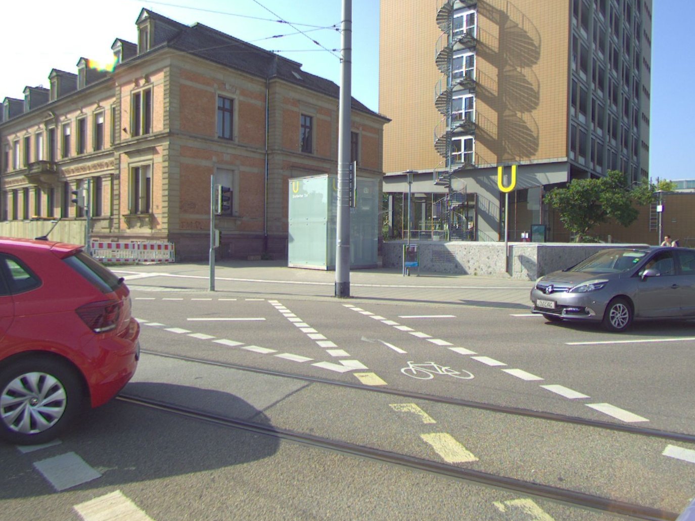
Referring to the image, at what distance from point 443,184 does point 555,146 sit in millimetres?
10108

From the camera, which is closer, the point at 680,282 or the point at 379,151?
the point at 680,282

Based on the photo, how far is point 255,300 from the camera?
42.7 feet

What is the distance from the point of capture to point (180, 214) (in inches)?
1031

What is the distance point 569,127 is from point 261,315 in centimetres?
3695

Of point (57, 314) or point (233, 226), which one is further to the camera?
point (233, 226)

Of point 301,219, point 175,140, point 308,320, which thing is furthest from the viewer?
point 175,140

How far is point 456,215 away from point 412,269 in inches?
904

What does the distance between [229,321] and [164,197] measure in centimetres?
1852

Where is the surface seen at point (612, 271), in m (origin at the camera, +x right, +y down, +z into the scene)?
(5.05, 0.19, 9.94)

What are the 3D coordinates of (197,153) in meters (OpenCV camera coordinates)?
(-8.25, -5.63, 26.81)

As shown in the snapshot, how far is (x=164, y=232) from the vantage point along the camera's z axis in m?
25.8

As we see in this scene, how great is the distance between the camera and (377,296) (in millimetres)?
14470

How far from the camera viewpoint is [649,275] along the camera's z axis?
32.7ft

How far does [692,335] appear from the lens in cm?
929

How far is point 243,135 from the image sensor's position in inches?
1156

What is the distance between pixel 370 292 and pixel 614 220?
34405mm

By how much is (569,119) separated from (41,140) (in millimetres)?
41525

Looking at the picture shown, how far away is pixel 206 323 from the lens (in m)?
8.87

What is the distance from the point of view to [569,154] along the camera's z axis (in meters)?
40.2

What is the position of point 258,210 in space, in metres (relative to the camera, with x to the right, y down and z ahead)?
(-5.54, -2.95, 30.46)

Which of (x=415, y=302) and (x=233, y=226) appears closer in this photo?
(x=415, y=302)

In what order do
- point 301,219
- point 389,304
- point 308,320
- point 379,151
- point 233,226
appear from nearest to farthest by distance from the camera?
point 308,320, point 389,304, point 301,219, point 233,226, point 379,151
